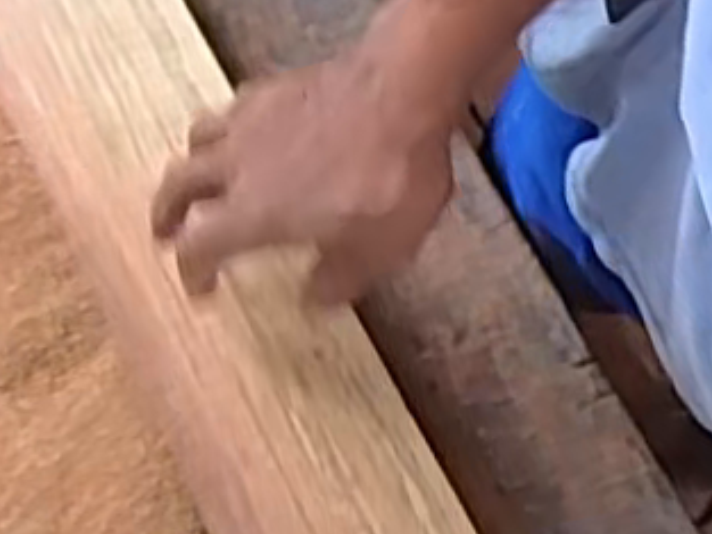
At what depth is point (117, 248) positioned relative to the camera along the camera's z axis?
2.349 feet

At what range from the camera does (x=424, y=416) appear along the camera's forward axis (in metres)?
0.737

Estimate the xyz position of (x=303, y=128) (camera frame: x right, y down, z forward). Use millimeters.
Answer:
(-21, -57, 574)

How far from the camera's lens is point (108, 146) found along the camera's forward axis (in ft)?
2.374

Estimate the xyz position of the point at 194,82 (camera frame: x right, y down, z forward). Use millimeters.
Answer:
(-84, -96, 732)

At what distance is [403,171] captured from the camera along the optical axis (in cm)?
56.2

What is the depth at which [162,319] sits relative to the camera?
697 millimetres

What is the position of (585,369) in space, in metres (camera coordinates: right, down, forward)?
(0.120, 0.053, 0.742)

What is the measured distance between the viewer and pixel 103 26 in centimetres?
74.4

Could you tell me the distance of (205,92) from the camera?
0.731 meters

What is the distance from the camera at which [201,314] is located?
2.263ft

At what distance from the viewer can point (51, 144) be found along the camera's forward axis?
730mm
